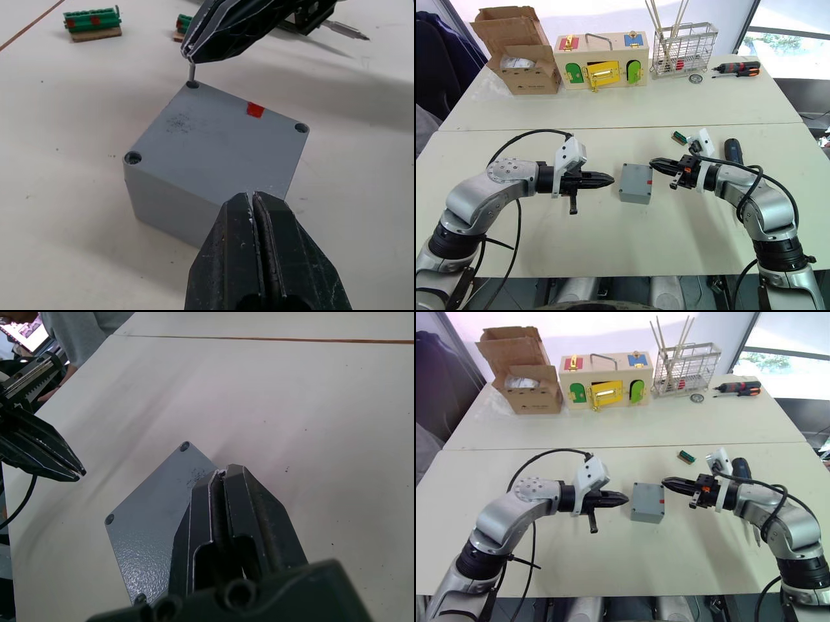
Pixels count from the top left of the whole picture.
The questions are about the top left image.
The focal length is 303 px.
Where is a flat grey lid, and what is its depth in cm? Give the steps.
Pixel: (207, 136)
Endpoints: (154, 121), (291, 176)
Size in pixels = sqrt((291 - 154)^2 + (176 - 121)^2) = 148 px
Actual size ≈ 7.2 cm
Depth = focal length * actual size / size in pixels = 303 * 7.2 / 148 = 14.7 cm
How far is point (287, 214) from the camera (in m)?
0.08
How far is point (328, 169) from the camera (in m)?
0.22
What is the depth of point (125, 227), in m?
0.17
